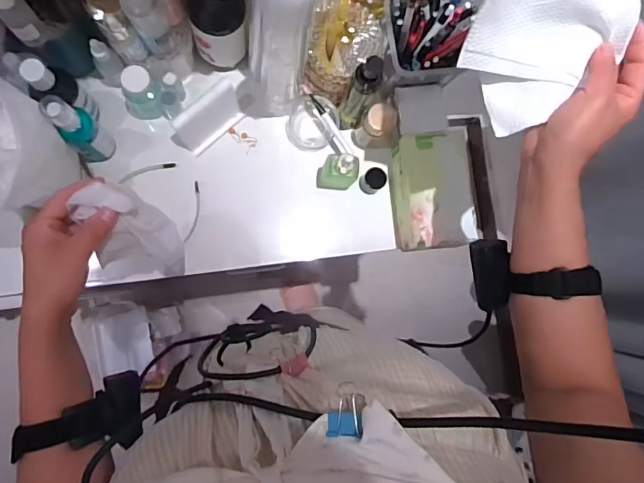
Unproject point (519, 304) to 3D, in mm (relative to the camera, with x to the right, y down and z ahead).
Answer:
(185, 59, 429)

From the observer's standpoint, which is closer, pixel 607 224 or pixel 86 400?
pixel 86 400

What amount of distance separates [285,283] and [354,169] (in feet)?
2.757

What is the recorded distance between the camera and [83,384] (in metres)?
0.421

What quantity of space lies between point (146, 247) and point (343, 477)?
1.030 feet

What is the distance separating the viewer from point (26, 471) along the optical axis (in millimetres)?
371

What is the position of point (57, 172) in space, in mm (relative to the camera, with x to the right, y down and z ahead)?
(-325, -85, 560)

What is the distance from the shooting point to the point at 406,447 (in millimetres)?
251

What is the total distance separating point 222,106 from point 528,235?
45.3cm

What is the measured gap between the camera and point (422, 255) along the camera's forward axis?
4.626ft

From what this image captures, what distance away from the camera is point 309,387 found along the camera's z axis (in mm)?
325

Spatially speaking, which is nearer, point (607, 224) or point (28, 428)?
point (28, 428)

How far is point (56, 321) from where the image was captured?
397 millimetres

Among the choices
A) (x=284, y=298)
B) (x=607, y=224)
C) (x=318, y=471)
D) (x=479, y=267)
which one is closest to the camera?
(x=318, y=471)

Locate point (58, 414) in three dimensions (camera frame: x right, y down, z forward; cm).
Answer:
(-22.5, 14.8, 39.0)

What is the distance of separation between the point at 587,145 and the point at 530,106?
0.061m

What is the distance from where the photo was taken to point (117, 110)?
669 mm

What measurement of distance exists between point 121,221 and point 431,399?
0.333 meters

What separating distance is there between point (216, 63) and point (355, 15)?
211mm

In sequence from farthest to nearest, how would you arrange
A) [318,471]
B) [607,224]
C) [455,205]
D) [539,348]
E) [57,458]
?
[607,224] > [455,205] > [539,348] > [57,458] > [318,471]

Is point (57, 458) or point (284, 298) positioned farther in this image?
point (284, 298)

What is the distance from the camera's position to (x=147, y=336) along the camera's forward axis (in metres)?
1.275

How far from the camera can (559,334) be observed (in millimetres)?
401
